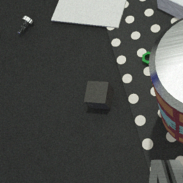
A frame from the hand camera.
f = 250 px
Q1. Determine whether the gripper is lined up with the block at 98,95 to a tolerance of 4 cm.
A1. No.

Q2. From the tips of the fingers, how far forward along the approach axis is the block at 98,95?
A2. 16.2 cm.

Q3. Distance, please: fingertips to the nut.
A3. 19.7 cm.

